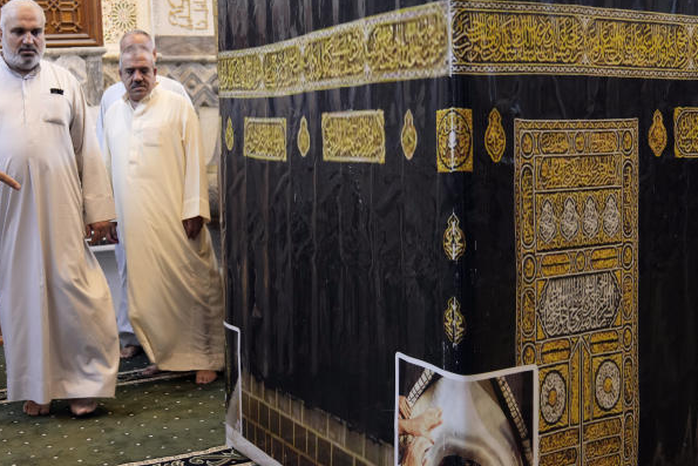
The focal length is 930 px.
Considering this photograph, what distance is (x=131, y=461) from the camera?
272 centimetres

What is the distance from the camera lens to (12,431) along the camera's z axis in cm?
306

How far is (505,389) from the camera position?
1847 millimetres

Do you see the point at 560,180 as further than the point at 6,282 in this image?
No

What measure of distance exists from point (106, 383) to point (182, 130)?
111 cm

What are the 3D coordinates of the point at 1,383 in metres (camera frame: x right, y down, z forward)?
(-1.40, 0.60, 3.69)

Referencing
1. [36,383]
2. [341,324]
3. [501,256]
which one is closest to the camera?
[501,256]

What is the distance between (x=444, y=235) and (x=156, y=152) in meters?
2.21

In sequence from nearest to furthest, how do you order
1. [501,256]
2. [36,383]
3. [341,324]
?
[501,256], [341,324], [36,383]

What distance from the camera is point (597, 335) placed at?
1.98m

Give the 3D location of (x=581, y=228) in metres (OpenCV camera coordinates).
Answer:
(0.47, -0.01, 1.93)

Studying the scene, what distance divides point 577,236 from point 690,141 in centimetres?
39

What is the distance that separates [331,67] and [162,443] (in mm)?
1389

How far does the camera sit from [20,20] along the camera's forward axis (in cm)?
320

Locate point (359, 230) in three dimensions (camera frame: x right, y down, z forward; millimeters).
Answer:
(23, -6, 2105)

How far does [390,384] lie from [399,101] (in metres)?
0.60

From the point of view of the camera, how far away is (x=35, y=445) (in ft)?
9.56

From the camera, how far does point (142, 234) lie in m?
3.76

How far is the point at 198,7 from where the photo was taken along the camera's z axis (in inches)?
226

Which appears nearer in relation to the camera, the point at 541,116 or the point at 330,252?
the point at 541,116

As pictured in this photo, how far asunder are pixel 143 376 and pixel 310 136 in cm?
186

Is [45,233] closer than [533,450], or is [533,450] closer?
[533,450]

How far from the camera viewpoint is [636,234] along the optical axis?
202cm
